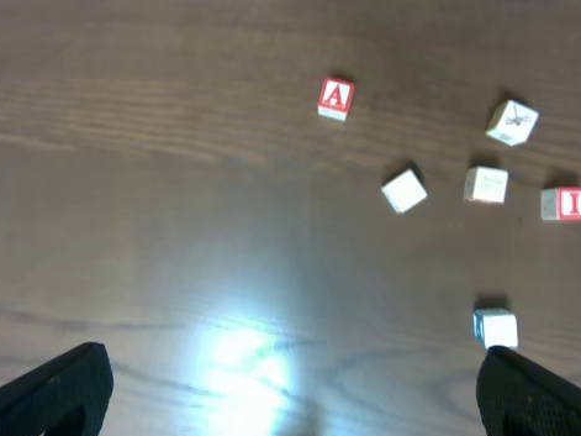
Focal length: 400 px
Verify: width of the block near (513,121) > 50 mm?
No
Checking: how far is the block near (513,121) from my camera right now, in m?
0.380
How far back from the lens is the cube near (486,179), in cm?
38.2
